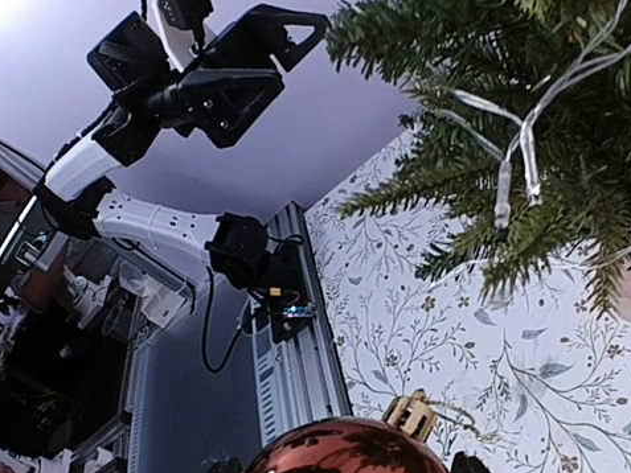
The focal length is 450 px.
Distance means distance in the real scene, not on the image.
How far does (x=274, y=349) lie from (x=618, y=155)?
552 millimetres

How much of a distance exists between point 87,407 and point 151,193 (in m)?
3.301

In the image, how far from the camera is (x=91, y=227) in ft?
2.056

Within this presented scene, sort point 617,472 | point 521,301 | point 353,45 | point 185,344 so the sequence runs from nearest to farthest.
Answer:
point 353,45 → point 617,472 → point 521,301 → point 185,344

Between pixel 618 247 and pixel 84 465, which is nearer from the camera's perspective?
pixel 618 247

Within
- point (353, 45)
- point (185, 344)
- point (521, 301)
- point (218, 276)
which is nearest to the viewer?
point (353, 45)

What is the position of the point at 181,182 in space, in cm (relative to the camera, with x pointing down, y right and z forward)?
(-10.1, -25.1, 82.2)

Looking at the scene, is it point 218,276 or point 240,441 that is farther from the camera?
point 218,276

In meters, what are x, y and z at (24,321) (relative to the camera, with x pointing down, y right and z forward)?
(0.718, -2.558, 3.350)

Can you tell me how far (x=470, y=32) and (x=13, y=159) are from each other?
822 millimetres

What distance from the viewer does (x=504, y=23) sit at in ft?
0.550

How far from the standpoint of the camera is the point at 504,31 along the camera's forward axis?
17.1 centimetres

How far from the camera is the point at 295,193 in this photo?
87.7cm

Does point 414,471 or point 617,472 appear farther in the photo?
point 617,472

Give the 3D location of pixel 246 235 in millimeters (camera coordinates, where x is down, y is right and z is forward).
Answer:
(-1, -97, 633)

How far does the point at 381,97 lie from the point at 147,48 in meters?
0.502

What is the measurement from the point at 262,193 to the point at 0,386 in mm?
3228

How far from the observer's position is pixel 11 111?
671 mm

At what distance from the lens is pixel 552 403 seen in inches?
13.09

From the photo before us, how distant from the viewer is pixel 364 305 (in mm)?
571

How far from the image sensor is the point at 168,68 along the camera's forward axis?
39.0 centimetres

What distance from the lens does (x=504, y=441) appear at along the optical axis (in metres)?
0.342

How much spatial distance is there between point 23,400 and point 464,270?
3.613 m
